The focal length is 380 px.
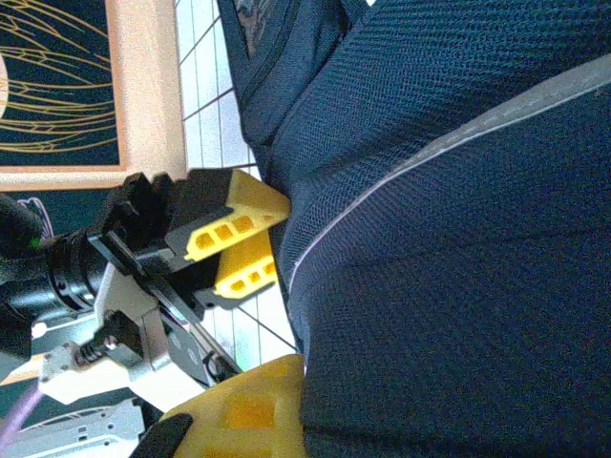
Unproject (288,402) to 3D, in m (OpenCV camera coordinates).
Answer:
(-0.003, 0.031, 0.068)

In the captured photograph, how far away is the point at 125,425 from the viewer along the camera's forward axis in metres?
0.465

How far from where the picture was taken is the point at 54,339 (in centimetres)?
70.3

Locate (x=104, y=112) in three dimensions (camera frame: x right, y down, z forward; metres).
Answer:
(-0.384, -0.231, 0.715)

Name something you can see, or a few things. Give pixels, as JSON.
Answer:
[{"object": "bag", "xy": [458, 239]}]

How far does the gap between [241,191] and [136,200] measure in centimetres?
6.3

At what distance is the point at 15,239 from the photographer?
216 mm

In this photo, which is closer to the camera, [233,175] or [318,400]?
[318,400]

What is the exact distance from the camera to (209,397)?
6.9 centimetres

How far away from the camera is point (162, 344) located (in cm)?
17.9

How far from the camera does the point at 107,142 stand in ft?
2.373

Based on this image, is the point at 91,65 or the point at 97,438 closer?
the point at 97,438

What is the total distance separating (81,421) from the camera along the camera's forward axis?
45.6 centimetres

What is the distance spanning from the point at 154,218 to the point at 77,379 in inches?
3.73

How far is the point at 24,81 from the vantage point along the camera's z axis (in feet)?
2.135

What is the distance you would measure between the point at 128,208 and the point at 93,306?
0.261 ft

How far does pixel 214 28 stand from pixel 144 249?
43.2 centimetres

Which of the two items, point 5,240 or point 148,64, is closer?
point 5,240
